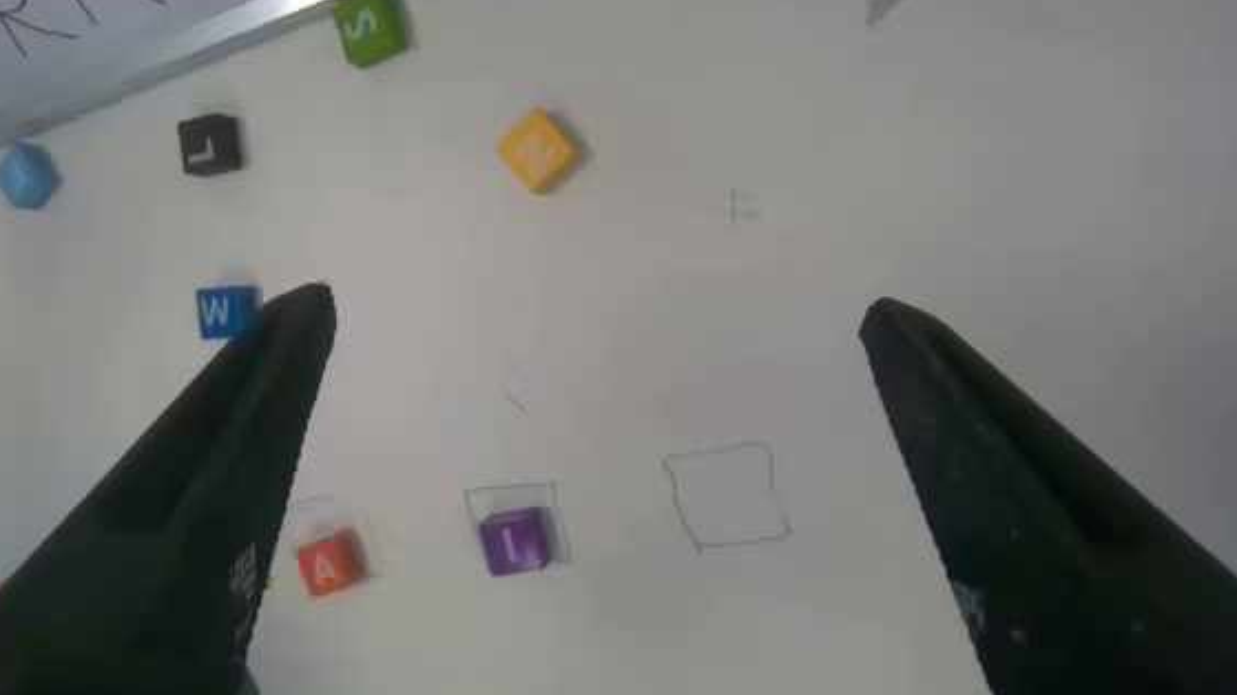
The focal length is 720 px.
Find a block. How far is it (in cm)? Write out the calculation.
Location: (534, 149)
Edge pixels: (513, 128), (561, 176)
Apparent span = √((561 - 513)² + (176 - 128)²) = 68 px
Real span ≈ 3.3 cm
Distance from the camera = focal length × real span / apparent span = 720 × 3.3 / 68 = 34.9 cm
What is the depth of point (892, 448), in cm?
32.3
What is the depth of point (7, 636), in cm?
6.5
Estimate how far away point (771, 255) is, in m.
0.330
